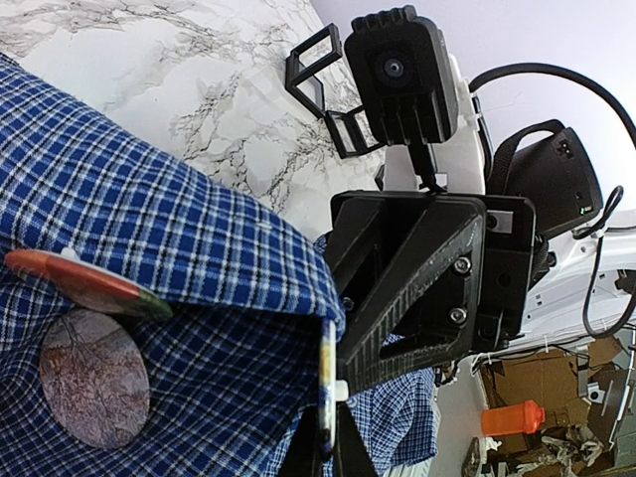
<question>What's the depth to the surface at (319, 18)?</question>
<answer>561 mm</answer>
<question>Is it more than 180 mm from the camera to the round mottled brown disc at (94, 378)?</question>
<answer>No</answer>
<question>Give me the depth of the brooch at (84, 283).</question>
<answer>70 mm</answer>
